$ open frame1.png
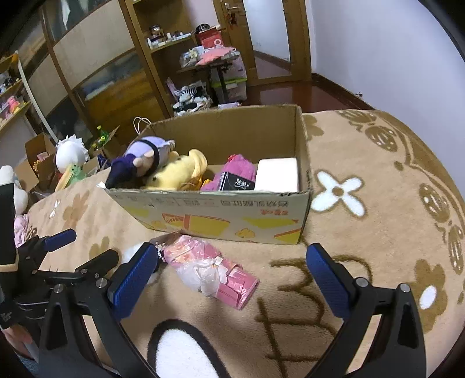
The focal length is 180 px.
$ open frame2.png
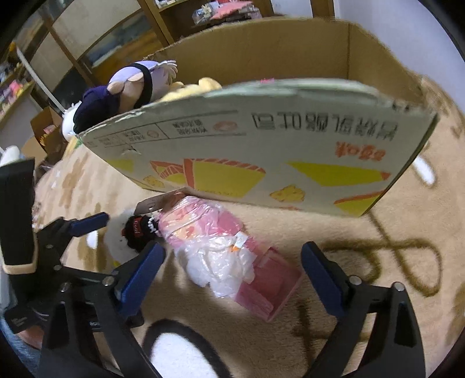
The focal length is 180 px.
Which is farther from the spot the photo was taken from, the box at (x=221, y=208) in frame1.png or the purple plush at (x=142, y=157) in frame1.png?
purple plush
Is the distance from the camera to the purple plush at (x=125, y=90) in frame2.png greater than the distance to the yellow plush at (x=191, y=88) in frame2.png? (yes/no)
No
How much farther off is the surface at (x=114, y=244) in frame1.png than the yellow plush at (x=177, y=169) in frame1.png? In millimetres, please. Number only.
39
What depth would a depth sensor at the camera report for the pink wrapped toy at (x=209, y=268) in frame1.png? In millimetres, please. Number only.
193
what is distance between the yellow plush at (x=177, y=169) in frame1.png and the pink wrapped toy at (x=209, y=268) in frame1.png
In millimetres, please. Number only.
132
